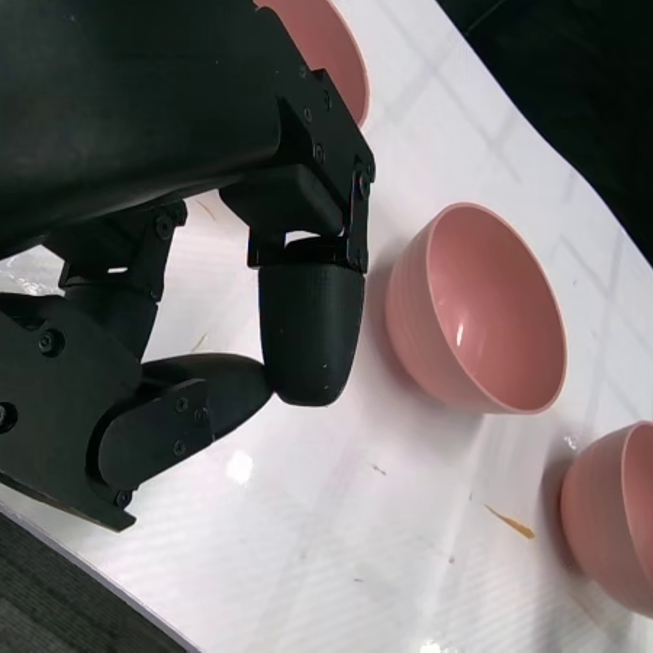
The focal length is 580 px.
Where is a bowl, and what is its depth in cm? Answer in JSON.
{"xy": [475, 327], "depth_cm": 36.2}
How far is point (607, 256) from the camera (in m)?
0.560
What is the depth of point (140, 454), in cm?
10.4
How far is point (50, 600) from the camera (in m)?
0.825
